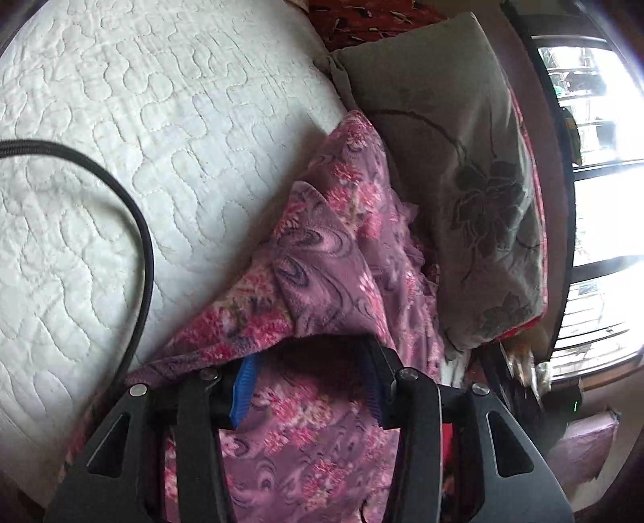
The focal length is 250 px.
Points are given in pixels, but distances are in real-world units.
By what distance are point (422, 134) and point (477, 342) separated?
0.386 m

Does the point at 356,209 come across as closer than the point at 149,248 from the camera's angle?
No

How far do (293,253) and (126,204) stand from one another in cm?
7.5

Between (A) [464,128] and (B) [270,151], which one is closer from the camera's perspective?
(B) [270,151]

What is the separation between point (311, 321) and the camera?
0.094 m

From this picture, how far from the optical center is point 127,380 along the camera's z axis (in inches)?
2.56

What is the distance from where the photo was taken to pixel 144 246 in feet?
0.264

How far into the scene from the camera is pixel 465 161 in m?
0.259

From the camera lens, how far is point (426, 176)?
0.943 feet

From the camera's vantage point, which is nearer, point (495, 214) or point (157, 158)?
point (157, 158)

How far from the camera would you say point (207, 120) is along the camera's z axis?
0.383 ft

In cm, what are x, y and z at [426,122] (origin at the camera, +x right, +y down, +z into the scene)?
(13.5, -17.6, 24.4)

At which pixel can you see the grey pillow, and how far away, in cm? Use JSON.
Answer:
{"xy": [463, 161], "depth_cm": 25.9}

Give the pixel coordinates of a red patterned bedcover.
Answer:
[362, 19]

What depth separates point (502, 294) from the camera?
317mm

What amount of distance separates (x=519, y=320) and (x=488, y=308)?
9.9 cm

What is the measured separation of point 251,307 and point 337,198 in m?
0.079

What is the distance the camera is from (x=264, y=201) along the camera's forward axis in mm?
145

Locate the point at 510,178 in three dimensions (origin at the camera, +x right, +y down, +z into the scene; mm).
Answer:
(252, -114, 232)
